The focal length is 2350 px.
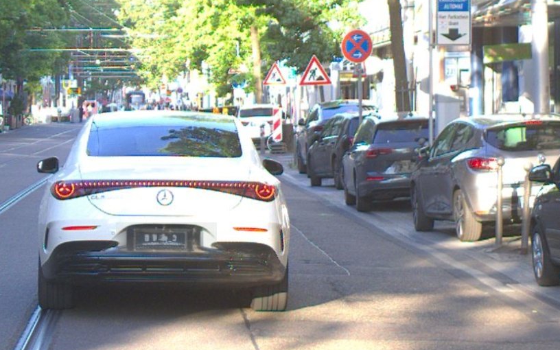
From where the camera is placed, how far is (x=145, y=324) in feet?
53.0

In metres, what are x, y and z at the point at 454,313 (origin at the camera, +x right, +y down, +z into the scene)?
(1.32, 1.04, 17.95)

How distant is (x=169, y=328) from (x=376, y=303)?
287 cm

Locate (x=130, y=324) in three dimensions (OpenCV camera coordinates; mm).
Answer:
(-1032, 1019, 16178)

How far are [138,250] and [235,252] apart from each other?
0.69 meters

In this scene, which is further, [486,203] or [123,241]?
[486,203]

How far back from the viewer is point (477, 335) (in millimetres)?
16192

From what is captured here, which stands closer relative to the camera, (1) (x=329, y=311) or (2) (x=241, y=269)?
(2) (x=241, y=269)

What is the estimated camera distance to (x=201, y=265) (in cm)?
1587

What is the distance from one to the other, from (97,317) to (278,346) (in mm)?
2064

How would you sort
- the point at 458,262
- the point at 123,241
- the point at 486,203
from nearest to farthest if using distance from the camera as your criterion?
1. the point at 123,241
2. the point at 458,262
3. the point at 486,203

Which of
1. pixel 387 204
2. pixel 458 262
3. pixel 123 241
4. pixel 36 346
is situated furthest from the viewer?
pixel 387 204

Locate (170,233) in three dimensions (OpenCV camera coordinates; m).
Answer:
(-0.74, 0.39, 15.90)

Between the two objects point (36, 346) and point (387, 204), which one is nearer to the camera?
point (36, 346)

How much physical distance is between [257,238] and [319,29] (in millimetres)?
44211

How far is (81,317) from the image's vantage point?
54.4 feet

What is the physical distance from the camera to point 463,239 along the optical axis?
28.6m

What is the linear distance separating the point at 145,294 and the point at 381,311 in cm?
216

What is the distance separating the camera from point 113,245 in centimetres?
1585

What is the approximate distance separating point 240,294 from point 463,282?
5.14m

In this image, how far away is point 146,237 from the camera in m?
15.9

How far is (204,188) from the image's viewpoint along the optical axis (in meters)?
15.9

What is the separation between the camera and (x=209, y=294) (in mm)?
16243
